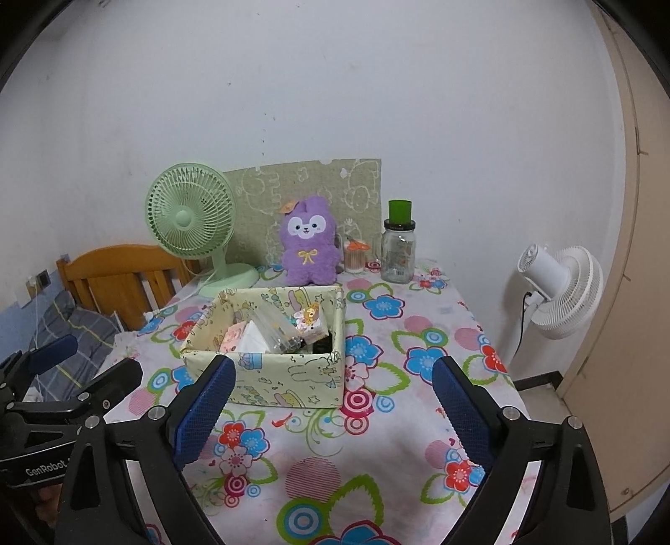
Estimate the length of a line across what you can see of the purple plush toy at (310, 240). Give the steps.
Real span ~ 12.2 cm
Endpoints: (283, 243), (334, 239)
Span in pixels = sqrt((334 - 283)**2 + (243 - 239)**2) = 51 px
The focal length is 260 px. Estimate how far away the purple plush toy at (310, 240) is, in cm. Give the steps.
Depth = focal length * real span / span in pixels = 260 * 12.2 / 51 = 62.2 cm
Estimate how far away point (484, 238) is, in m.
0.661
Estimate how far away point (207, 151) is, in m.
0.585
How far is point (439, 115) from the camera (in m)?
0.518
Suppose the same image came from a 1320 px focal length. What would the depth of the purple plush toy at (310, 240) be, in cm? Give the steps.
Depth = focal length * real span / span in pixels = 1320 * 12.2 / 51 = 315.8 cm
